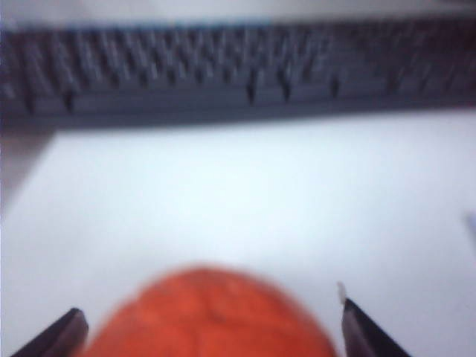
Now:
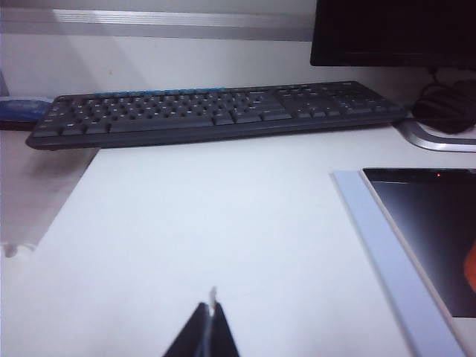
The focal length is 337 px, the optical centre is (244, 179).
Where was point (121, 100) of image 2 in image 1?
[105, 42]
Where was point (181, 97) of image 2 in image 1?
[199, 40]
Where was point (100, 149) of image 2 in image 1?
[60, 139]
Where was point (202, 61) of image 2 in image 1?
out of view
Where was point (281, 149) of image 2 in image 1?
[366, 151]
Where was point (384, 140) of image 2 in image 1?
out of view
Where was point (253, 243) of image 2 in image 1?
out of view
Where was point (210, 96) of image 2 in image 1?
[245, 38]
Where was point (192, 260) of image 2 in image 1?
out of view
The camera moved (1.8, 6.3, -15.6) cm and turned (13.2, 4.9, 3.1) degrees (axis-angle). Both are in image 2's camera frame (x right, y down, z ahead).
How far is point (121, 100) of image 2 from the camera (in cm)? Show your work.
Same point in image 1: (105, 42)
Lens distortion: small
Without the rotation = (105, 42) rotated by (-13.2, -4.9, -3.1) degrees = (75, 131)
Shift in x = 75 - 121 = -46 px
Pixels from centre = 75 - 244 = -169 px
Depth = (focal length * move right - pixels from centre * move ahead) / shift = (337 * 1.8 - (-169) * (-15.6)) / (-46) = (606.6 - 2636.4) / (-46) = -2029.8 / (-46) = 44.1 cm
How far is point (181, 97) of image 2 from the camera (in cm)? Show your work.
Same point in image 1: (199, 40)
Lens distortion: small
Without the rotation = (199, 40) rotated by (-13.2, -4.9, -3.1) degrees = (168, 126)
Shift in y = 126 - 97 = 29 px
Pixels from centre = 126 - 179 = -53 px
Depth = (focal length * move down - pixels from centre * move ahead) / shift = (337 * 6.3 - (-53) * (-15.6)) / 29 = (2123.1 - 826.8) / 29 = 1296.3 / 29 = 44.7 cm
